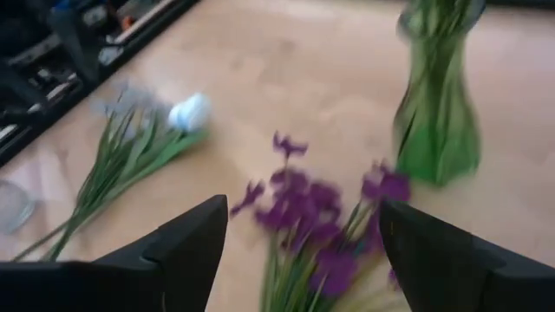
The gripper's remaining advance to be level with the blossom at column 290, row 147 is 18.4 cm.
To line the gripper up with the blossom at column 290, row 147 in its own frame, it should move 0.1 cm right and 3.8 cm down.
